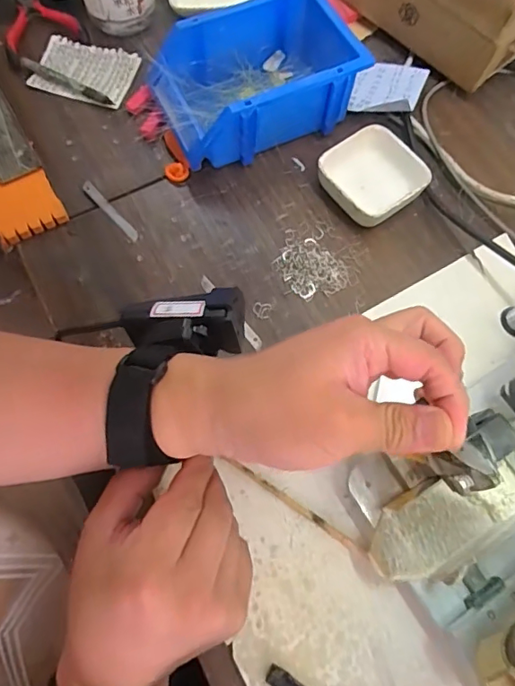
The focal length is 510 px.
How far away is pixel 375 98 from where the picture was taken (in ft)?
1.706

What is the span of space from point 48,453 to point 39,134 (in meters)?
0.349

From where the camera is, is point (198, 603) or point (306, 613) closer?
point (198, 603)

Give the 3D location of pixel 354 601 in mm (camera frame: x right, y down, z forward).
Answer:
(68, 180, 380)

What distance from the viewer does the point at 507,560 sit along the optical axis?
37.4cm

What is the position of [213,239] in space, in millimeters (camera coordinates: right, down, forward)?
(-42, -97, 464)

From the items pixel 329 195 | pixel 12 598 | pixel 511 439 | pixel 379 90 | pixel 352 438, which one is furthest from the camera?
pixel 379 90

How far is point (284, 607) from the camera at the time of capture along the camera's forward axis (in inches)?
14.83

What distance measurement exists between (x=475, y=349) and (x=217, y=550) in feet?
0.928

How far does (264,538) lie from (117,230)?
0.291 meters

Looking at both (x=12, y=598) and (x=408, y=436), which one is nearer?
(x=408, y=436)

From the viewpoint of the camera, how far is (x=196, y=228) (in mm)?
466

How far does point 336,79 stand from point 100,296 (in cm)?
28.2

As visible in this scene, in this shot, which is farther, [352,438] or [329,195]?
[329,195]

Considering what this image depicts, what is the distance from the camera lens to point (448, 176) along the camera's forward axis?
1.637 ft

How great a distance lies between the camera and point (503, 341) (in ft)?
1.475

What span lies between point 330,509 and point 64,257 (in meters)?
0.310

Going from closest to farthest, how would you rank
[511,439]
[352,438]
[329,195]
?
[352,438] → [511,439] → [329,195]

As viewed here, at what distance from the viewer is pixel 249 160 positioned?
1.578ft

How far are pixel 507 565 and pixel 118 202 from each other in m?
0.429

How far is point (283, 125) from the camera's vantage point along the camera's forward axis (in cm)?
46.2

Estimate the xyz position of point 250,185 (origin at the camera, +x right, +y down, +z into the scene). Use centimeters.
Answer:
(-0.7, -15.6, 48.7)

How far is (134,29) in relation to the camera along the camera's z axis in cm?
54.0
